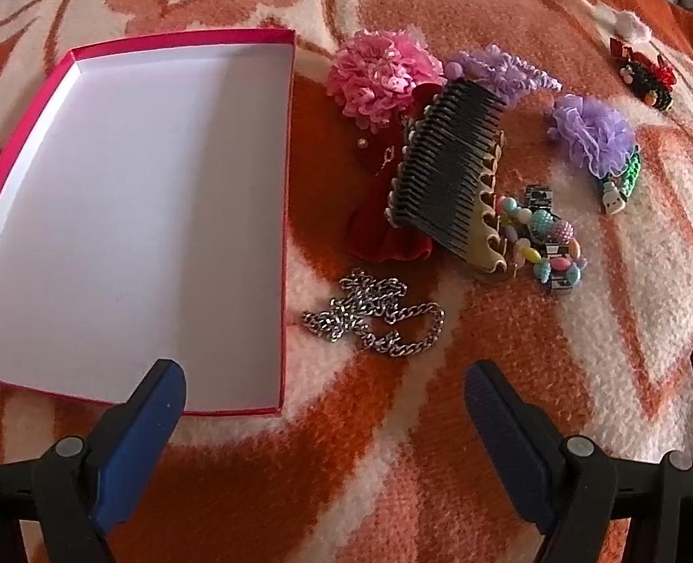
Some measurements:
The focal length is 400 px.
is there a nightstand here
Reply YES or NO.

NO

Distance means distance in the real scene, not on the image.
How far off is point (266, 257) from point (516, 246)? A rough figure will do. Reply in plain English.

Approximately 14cm.

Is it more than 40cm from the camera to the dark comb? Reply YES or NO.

NO

